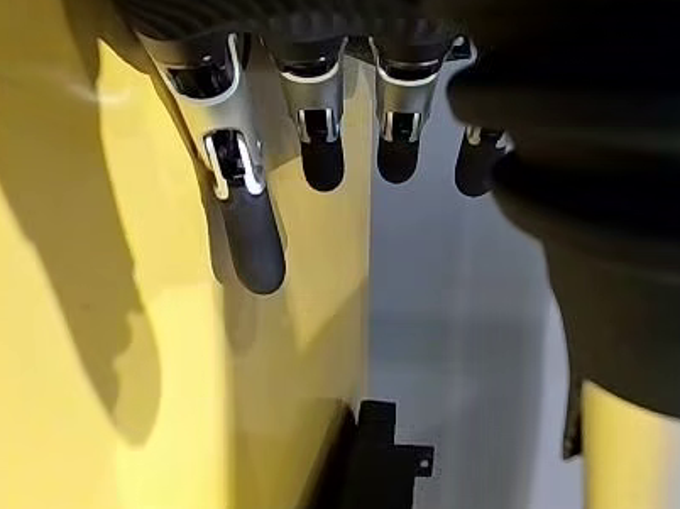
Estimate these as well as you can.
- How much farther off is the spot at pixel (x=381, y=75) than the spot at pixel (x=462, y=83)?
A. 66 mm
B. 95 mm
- B
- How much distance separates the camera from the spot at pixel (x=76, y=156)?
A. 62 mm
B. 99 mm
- B
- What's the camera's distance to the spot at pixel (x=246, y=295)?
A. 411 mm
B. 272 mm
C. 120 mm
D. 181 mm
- D
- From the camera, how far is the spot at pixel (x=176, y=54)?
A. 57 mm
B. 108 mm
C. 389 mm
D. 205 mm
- B
